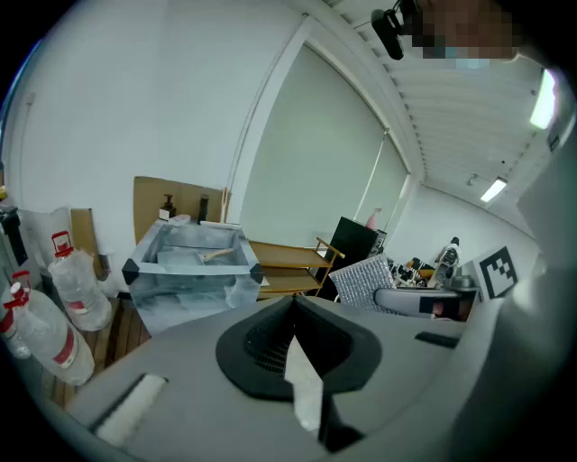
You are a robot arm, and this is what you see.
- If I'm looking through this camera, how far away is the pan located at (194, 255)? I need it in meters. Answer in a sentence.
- The distance between the lens and the pan located at (194, 255) is 0.622 meters.
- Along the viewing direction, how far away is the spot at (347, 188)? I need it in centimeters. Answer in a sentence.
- The range from the camera to the spot at (347, 188) is 162.4 centimeters.
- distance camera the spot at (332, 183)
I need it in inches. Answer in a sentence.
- In camera coordinates, the spot at (332, 183) has a depth of 57.2 inches.
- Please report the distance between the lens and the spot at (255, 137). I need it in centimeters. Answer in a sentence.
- The spot at (255, 137) sits 74.7 centimeters from the camera.
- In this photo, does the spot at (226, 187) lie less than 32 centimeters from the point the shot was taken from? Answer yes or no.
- no
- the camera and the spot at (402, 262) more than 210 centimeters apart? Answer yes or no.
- yes
